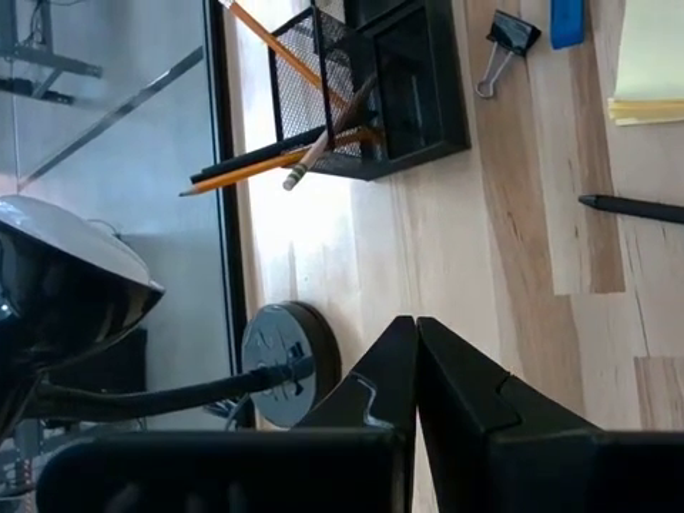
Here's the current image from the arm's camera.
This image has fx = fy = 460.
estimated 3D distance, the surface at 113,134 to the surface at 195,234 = 121 cm.
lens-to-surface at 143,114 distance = 280 cm.
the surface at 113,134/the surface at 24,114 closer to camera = The surface at 113,134.
